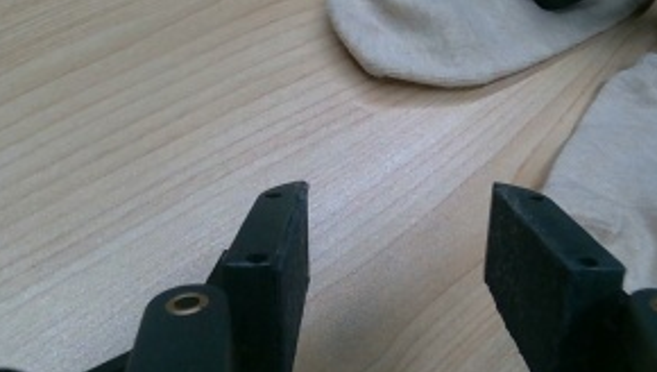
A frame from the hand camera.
<question>Give me the range from the camera to the point at 130,64. (Unit: cm) Reply in plain English.</question>
<answer>Roughly 16.9 cm.</answer>
<question>Give me the range from the camera to the point at 451,184. (Unit: cm) Reply in plain English.</question>
<answer>Roughly 15.2 cm.</answer>
<question>Give me the range from the camera to the point at 642,354. (Unit: cm) Reply in plain English.</question>
<answer>Roughly 5.9 cm.</answer>
<question>Give me the range from the camera to the point at 370,248. (Unit: cm) Reply in plain English.</question>
<answer>Roughly 13.8 cm.</answer>
<question>Give me the range from the camera to the point at 186,320. (Unit: cm) Reply in plain English.</question>
<answer>Roughly 6.4 cm.</answer>
<question>Give me the range from the camera to the point at 134,271. (Unit: cm) Reply in plain English.</question>
<answer>Roughly 13.1 cm.</answer>
<question>Find the real distance, not the image one, between the point at 130,64 and the point at 642,354. (Unit: cm) Reply in plain English.</question>
<answer>Roughly 16.5 cm.</answer>
<question>Quick check: how far is the point at 451,184 from the point at 134,271 in cm? Reply in plain English.</question>
<answer>Best guess: 9.4 cm.</answer>
